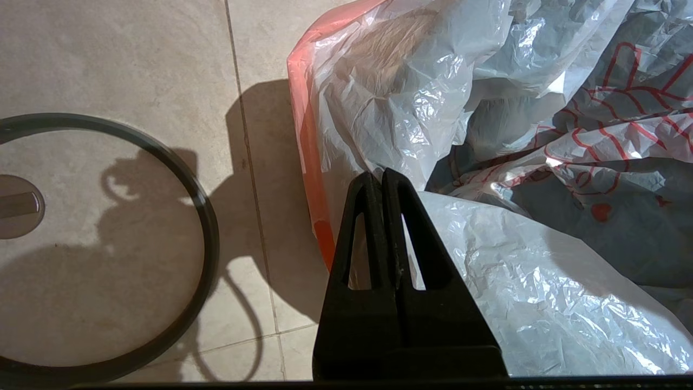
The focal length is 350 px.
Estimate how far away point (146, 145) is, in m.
0.35
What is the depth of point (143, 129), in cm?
34.8
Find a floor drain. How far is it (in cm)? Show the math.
Pixel: (23, 206)
Edge pixels: (22, 178), (22, 235)
Span in the image = 235 − 178 = 57 px
Physical span ≈ 5.3 cm
Depth = focal length × physical span / span in the image = 350 × 5.3 / 57 = 32.5 cm
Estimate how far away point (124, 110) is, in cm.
34.3
